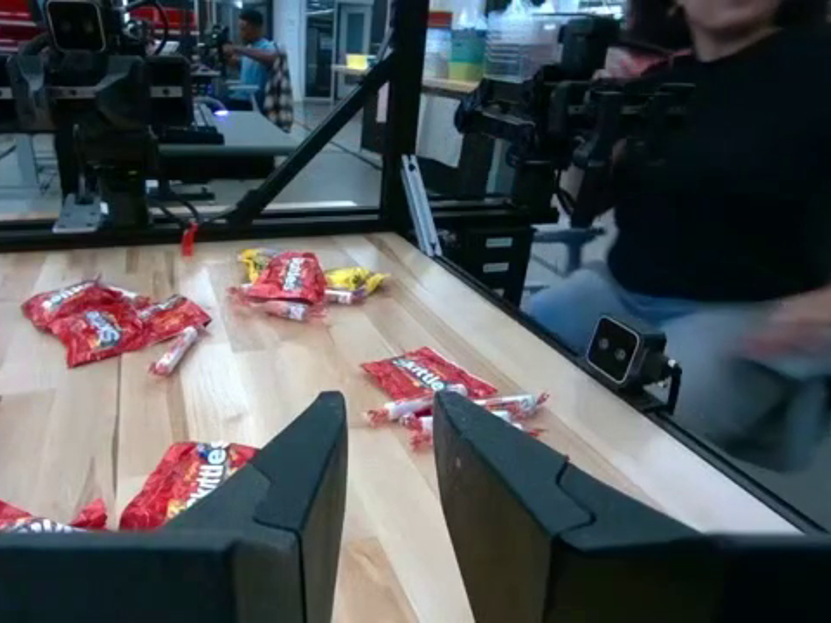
- Could you tell me whether the red sweet at (x=99, y=334) would fit into a gap 26 mm wide?
- no
- Any idea how far the red candy packet at (x=199, y=466) is from the red sweet at (x=99, y=334)? (Unit: millimeters) Roughly is fine.
- 190 mm
- Depth-wise, the red sweet at (x=99, y=334) or the red candy packet at (x=199, y=466): which comes first?
- the red candy packet
